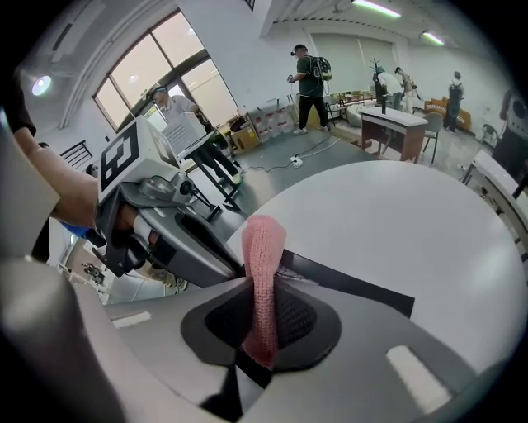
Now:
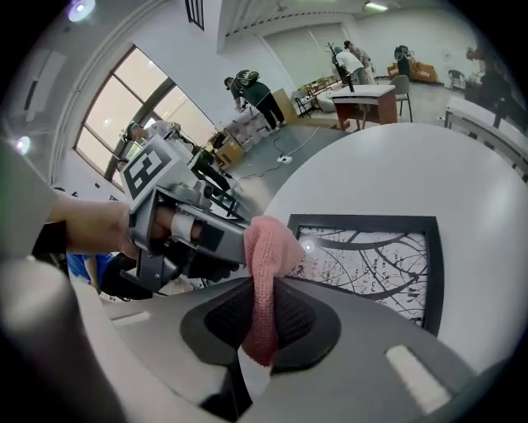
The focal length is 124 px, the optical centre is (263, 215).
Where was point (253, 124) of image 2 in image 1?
[276, 117]
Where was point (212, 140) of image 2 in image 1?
[231, 122]
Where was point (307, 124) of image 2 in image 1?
[329, 132]
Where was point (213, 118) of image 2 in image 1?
[238, 100]
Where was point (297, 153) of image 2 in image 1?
[310, 158]
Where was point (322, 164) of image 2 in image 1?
[321, 186]
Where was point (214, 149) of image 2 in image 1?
[230, 131]
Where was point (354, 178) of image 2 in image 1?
[349, 216]
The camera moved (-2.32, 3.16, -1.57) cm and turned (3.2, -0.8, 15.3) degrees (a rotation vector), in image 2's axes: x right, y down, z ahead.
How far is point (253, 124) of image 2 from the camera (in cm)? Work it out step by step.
In image 1: (276, 117)
Lens distortion: too large to triangulate
Depth by eye ≈ 254.9 cm
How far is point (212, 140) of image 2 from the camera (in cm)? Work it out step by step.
In image 1: (231, 122)
Lens distortion: too large to triangulate
Depth by eye ≈ 257.5 cm
